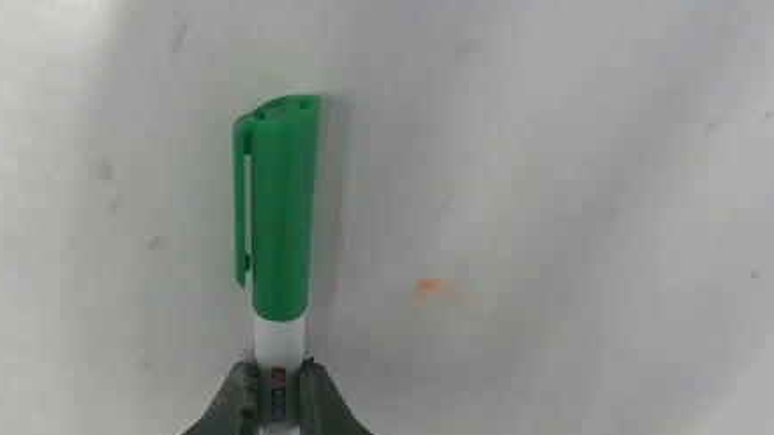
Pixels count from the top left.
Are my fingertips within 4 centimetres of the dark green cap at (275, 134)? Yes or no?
no
